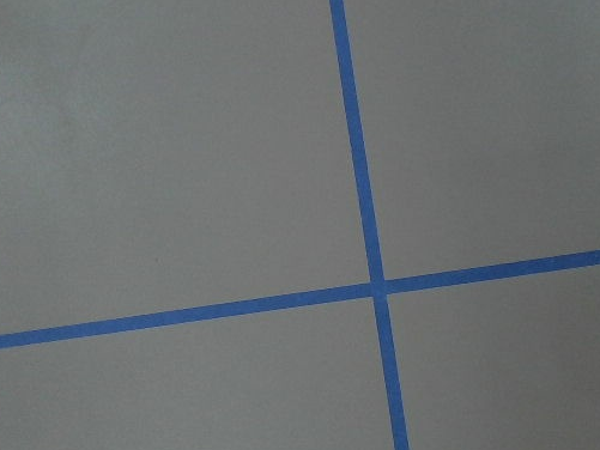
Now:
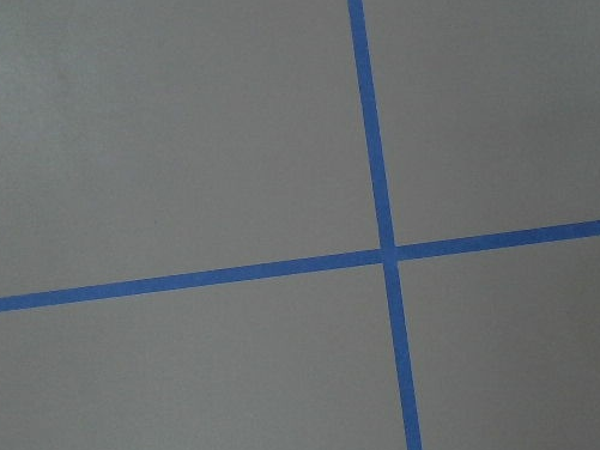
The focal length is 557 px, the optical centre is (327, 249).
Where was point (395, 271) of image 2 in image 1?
[385, 304]
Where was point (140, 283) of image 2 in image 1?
[141, 318]
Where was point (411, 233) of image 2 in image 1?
[399, 268]
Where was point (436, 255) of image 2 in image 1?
[423, 288]
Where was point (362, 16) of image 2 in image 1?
[349, 63]
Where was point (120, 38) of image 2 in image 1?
[122, 86]
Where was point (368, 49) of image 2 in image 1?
[355, 94]
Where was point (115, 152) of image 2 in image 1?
[117, 193]
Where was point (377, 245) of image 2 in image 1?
[367, 280]
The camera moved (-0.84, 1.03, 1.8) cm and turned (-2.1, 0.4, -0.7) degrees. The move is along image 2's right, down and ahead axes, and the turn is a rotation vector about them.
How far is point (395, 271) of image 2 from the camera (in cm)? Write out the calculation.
Same point in image 1: (385, 304)
Lens distortion: small
Corrected for the turn = (385, 304) rotated by (2.1, -0.4, 0.7) degrees = (380, 284)
Parallax in x = 380 - 395 = -15 px
Pixels from centre = 380 - 327 = 53 px
Depth = (focal length * move right - pixels from centre * move ahead) / parallax = (557 * (-0.84) - 53 * 1.8) / (-15) = (-467.88 - 95.4) / (-15) = -563.28 / (-15) = 37.6 cm
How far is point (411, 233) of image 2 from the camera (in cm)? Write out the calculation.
Same point in image 1: (399, 268)
Lens distortion: small
Corrected for the turn = (399, 268) rotated by (2.1, -0.4, 0.7) degrees = (395, 248)
Parallax in x = 395 - 411 = -16 px
Pixels from centre = 395 - 327 = 68 px
Depth = (focal length * move right - pixels from centre * move ahead) / parallax = (557 * (-0.84) - 68 * 1.8) / (-16) = (-467.88 - 122.4) / (-16) = -590.28 / (-16) = 36.9 cm
